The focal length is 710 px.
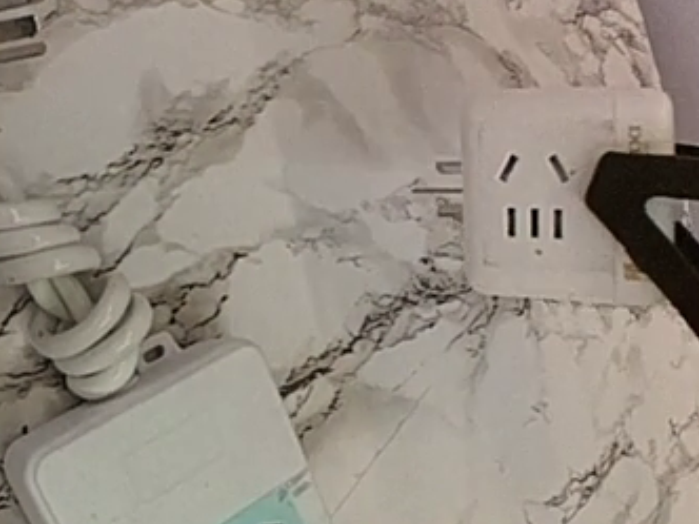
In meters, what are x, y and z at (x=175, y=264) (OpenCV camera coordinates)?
(-0.055, 0.000, 0.222)

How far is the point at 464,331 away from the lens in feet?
1.011

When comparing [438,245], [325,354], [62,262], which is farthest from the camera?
[438,245]

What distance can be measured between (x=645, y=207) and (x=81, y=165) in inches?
6.27

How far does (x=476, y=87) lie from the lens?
1.124 feet

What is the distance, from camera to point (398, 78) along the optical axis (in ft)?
1.002

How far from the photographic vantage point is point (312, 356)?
252 millimetres

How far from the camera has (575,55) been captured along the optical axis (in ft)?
1.377

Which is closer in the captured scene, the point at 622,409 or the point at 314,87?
the point at 314,87

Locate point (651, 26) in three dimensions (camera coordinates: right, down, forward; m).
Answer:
(0.248, -0.195, 0.529)

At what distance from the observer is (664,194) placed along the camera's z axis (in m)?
0.162

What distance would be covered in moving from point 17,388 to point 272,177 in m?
0.116

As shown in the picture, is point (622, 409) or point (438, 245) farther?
point (622, 409)

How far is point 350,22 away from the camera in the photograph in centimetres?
29.2

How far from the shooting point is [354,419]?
0.857 feet

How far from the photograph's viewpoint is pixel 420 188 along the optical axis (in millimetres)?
303

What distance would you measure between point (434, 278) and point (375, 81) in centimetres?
8.7

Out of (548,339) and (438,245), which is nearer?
(438,245)

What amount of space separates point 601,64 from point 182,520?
395 millimetres

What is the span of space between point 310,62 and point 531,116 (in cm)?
11.3

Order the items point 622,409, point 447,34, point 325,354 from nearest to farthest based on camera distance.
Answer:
point 325,354 → point 447,34 → point 622,409

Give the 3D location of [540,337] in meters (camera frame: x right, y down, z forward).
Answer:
(0.096, 0.036, 0.348)

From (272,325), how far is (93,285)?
73 mm
